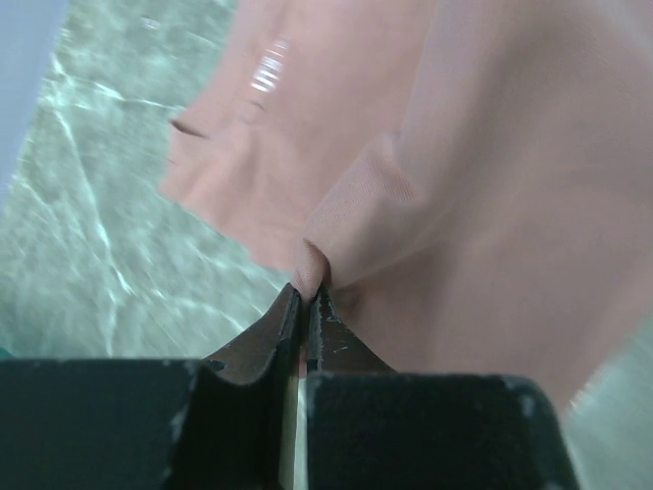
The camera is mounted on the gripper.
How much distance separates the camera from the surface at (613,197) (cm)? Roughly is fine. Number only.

18

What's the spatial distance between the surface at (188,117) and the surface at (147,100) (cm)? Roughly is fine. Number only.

4

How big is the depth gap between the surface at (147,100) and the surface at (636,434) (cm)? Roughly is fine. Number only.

10

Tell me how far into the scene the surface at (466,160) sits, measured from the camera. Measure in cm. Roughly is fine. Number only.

19

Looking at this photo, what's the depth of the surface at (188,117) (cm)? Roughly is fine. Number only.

27

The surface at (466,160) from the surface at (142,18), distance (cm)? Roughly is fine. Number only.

25

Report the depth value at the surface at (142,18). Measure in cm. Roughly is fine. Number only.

29

